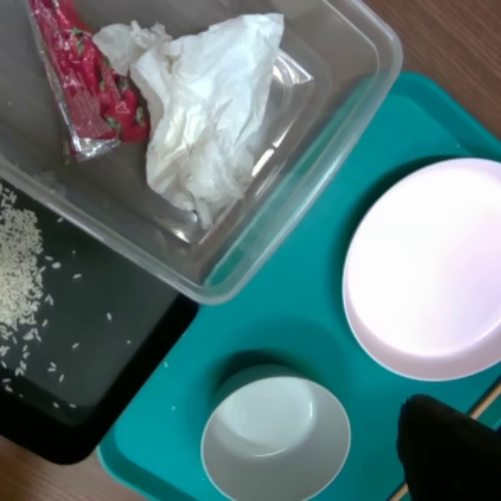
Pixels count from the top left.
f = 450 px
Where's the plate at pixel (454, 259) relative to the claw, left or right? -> For the plate at pixel (454, 259), it's right.
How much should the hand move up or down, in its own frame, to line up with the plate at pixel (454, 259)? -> Shift 102 millimeters down.
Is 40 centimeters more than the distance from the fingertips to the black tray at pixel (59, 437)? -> Yes.
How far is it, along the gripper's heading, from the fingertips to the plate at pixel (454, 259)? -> 271 millimeters ahead.
